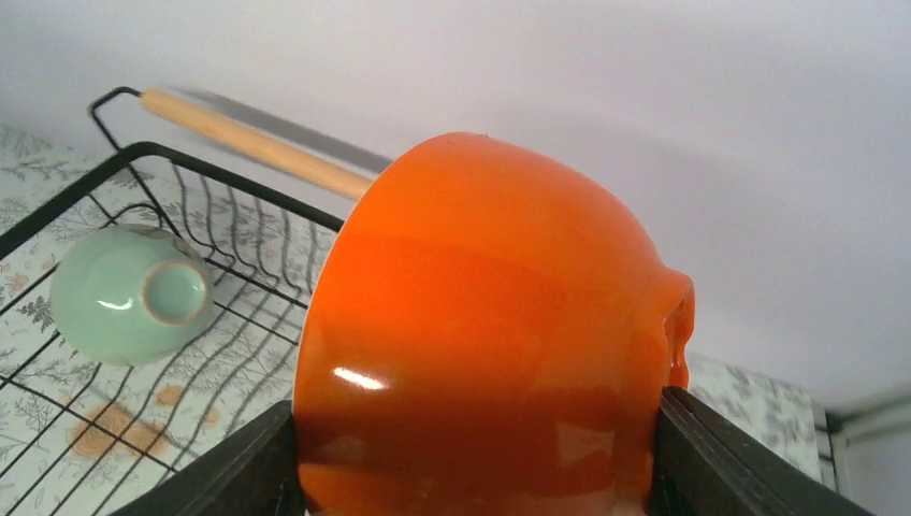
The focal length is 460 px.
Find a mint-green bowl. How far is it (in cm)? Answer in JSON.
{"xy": [123, 296], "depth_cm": 34.7}
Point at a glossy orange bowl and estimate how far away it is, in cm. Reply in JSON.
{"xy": [482, 333], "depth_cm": 7.8}
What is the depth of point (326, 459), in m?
0.08
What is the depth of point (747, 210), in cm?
32.1
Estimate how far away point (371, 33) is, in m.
0.30
